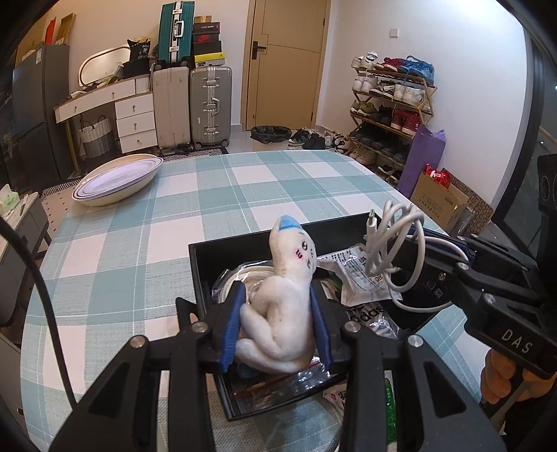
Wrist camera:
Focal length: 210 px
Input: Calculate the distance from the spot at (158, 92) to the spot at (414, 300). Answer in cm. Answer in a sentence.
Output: The spot at (414, 300) lies at a distance from the spot at (158, 92) of about 190.4 centimetres.
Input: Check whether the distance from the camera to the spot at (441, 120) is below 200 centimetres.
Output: Yes.
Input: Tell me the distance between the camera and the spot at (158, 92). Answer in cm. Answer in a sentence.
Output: The spot at (158, 92) appears at a camera distance of 123.1 centimetres.
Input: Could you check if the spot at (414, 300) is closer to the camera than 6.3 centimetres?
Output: No.
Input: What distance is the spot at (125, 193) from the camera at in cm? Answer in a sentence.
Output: From where the picture was taken, the spot at (125, 193) is about 28.8 centimetres away.
